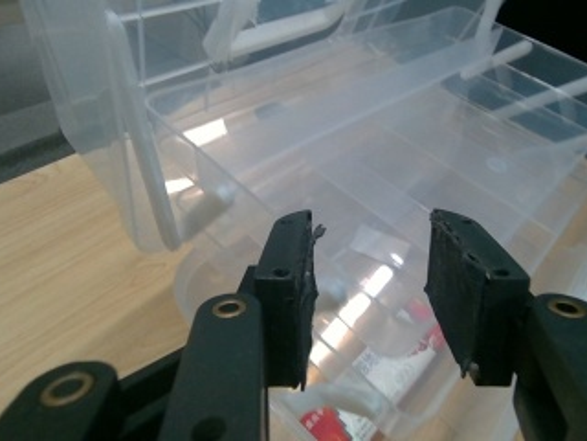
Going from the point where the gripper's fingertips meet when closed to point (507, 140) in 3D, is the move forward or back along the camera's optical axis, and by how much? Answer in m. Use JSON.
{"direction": "forward", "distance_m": 0.188}

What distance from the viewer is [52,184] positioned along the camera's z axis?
417 mm

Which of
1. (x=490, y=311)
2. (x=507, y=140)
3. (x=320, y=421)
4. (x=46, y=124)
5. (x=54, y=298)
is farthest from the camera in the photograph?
(x=46, y=124)

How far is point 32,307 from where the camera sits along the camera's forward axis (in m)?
0.33

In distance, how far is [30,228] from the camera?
37.9 centimetres

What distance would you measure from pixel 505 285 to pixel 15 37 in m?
2.22

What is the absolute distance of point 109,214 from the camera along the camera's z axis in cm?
39.4

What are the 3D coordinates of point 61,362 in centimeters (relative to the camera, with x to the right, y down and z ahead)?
(-16.4, 10.1, 29.8)

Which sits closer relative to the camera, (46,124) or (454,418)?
(454,418)

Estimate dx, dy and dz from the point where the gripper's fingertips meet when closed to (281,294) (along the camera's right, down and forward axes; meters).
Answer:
(-0.022, 0.007, -0.035)

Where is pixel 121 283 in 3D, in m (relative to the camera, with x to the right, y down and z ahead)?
(-0.141, 0.053, 0.344)

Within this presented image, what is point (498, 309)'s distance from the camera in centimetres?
7.1

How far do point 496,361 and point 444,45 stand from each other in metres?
0.34

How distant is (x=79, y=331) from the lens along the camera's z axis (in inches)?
12.39

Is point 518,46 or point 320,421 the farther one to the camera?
point 518,46

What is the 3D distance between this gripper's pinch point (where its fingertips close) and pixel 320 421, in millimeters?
206

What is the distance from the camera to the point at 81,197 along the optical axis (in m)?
0.41

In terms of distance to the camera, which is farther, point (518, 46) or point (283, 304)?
point (518, 46)

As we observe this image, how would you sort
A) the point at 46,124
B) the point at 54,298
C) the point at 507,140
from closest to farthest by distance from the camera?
1. the point at 507,140
2. the point at 54,298
3. the point at 46,124

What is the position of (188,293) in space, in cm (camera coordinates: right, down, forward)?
(-8.7, 6.0, 34.0)

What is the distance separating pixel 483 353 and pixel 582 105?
11.77 inches

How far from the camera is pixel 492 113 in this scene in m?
0.32

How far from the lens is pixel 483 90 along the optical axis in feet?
1.06

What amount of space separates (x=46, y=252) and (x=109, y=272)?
0.198ft

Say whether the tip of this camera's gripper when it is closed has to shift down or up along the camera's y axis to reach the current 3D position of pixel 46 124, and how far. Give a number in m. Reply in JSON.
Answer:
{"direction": "up", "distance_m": 0.333}

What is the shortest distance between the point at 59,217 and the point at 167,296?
0.462 ft
